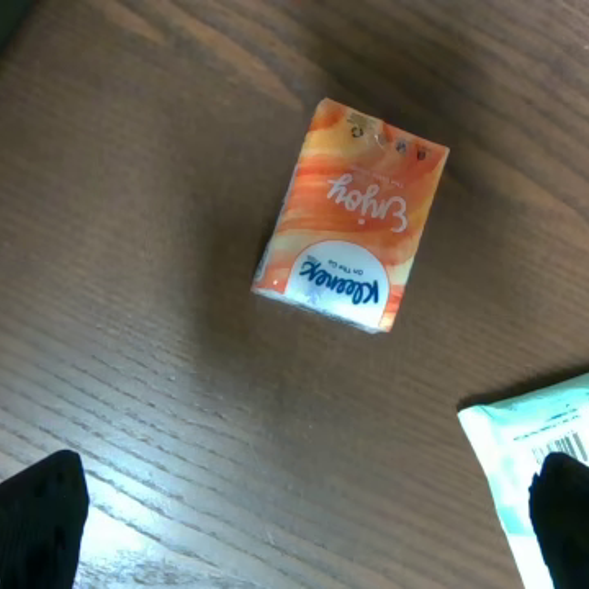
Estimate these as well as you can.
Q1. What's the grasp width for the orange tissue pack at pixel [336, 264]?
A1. The orange tissue pack at pixel [336, 264]: about 2.0 in.

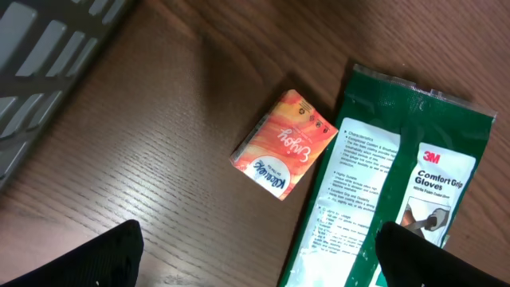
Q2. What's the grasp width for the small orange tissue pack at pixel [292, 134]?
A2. The small orange tissue pack at pixel [292, 134]: about 2.9 in.

